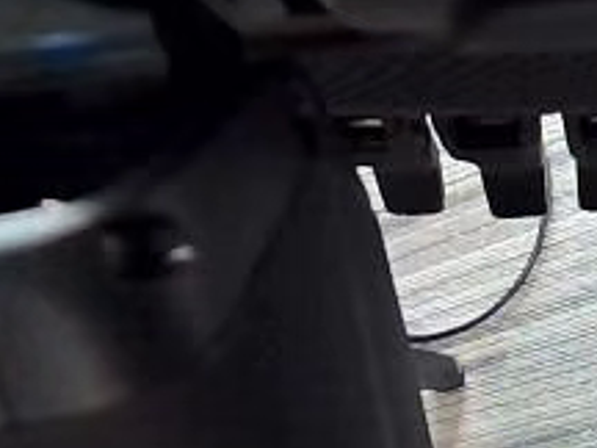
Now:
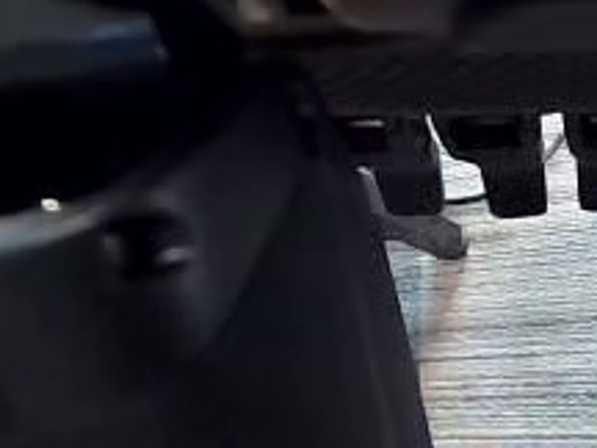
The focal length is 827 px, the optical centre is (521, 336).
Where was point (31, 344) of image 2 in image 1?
on the gripper
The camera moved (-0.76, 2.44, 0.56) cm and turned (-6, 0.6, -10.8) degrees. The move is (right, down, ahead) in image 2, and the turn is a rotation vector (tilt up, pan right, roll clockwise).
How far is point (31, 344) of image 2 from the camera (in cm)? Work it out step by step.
Same point in image 1: it moves with the camera, so can't triangulate
Depth by eye ≈ 4.2 cm
